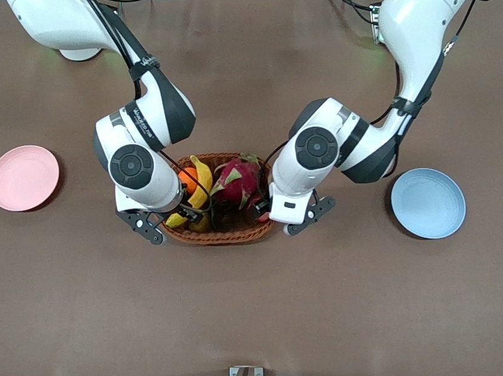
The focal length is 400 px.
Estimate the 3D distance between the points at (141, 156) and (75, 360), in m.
0.647
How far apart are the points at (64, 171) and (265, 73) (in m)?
0.666
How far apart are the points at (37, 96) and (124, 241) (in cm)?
55.3
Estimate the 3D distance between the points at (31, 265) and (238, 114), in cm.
70.7
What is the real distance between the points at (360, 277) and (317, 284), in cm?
11.4
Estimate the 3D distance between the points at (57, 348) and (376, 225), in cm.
87.2
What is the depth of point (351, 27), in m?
1.327
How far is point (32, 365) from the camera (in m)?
0.983
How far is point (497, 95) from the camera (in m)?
1.229
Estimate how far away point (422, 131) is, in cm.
118.9
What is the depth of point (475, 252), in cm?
106.1
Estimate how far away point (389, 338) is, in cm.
99.1
